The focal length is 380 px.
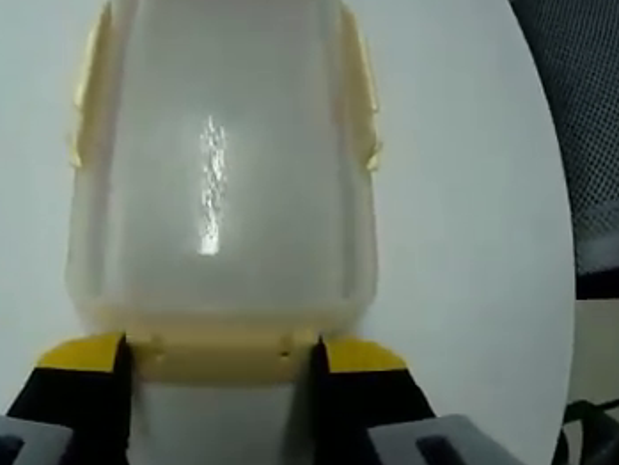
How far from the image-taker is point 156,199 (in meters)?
0.12

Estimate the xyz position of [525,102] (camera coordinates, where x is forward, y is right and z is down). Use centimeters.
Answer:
(17.8, 12.6, -6.5)

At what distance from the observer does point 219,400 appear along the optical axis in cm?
12.3

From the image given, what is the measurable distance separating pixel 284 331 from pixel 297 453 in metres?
0.05

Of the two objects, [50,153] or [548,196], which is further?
[548,196]

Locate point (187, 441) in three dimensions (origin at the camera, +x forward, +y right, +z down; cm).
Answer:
(12.0, -4.0, 8.0)

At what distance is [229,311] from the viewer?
0.400 feet

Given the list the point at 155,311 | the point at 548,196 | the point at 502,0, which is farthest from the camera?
the point at 502,0

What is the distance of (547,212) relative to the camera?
0.17 meters

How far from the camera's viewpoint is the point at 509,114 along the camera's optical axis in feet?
0.57

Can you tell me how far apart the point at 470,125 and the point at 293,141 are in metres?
0.09

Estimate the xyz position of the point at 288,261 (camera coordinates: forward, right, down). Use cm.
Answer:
(12.9, -0.7, 1.0)

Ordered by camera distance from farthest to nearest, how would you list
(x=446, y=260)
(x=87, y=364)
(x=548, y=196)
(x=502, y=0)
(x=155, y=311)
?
(x=502, y=0)
(x=548, y=196)
(x=446, y=260)
(x=155, y=311)
(x=87, y=364)

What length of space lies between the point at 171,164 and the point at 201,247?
3.2 centimetres

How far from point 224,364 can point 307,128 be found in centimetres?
9.0

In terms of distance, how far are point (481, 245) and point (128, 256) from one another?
0.14 m

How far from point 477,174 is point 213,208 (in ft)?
0.39

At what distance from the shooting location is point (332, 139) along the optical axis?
0.461 ft

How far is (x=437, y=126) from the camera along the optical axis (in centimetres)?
16.0

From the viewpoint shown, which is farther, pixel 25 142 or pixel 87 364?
pixel 25 142

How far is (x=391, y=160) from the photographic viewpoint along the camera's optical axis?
0.15 meters

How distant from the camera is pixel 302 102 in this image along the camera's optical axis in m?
0.14
